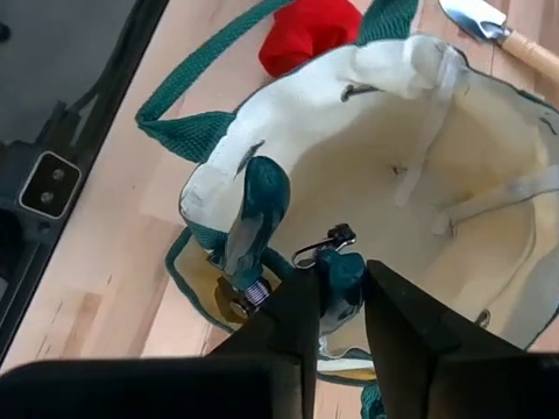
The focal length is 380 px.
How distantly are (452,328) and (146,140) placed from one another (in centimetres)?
31.6

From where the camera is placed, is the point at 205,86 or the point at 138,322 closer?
the point at 138,322

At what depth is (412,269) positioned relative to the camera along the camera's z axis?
0.275m

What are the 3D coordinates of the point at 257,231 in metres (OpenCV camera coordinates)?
(-0.006, 0.006, 0.113)

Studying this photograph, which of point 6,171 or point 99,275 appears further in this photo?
point 99,275

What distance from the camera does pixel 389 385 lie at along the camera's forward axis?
0.077 m

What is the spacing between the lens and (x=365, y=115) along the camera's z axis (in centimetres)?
22.2

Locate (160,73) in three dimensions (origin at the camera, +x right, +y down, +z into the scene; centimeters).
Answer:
(-10.8, -12.3, 34.9)

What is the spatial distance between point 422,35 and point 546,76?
0.225 metres

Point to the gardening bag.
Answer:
(512, 210)

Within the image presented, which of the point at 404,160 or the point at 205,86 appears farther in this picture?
the point at 205,86

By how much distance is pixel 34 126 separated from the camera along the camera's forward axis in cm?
134.3

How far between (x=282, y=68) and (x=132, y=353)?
0.810 feet

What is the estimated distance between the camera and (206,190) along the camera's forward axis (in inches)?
6.61

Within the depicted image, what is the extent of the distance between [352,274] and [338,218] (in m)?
0.200

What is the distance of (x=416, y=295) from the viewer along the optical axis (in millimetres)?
78

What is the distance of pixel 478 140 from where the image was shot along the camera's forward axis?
211mm

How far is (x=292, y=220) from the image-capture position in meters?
0.300
